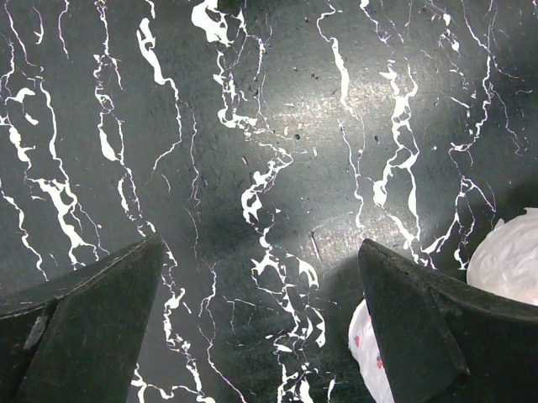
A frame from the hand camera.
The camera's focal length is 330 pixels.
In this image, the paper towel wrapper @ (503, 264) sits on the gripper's right.
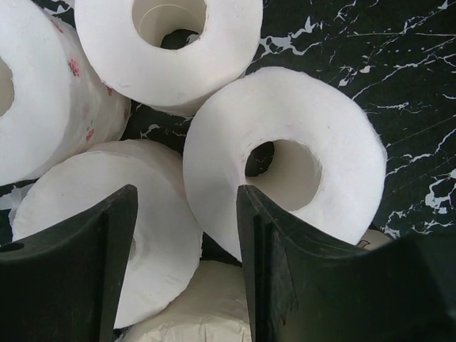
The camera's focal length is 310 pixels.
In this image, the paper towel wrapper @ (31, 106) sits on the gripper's left.
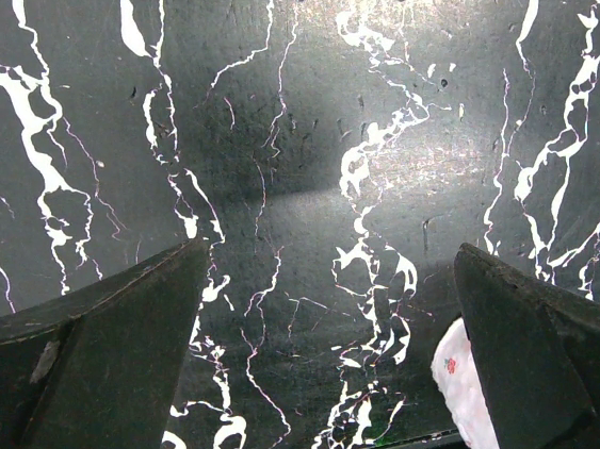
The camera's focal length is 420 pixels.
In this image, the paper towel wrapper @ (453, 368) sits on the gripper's right.
